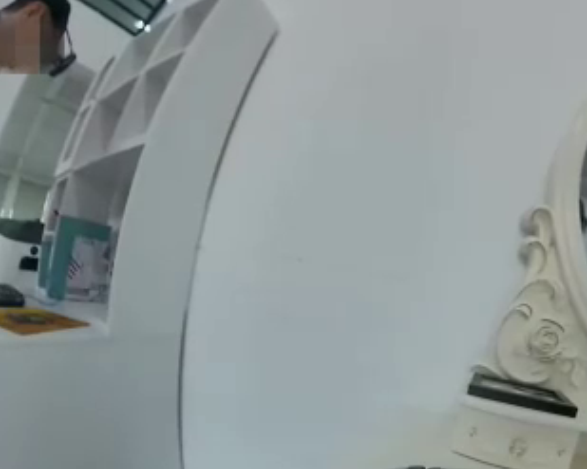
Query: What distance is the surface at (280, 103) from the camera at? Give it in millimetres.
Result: 951 mm.
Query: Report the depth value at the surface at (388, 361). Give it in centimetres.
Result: 51.1 cm.
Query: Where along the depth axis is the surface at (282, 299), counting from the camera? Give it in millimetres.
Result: 723 mm.
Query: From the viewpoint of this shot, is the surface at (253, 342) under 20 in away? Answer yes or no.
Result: No.
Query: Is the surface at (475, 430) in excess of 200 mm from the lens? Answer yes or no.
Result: Yes.
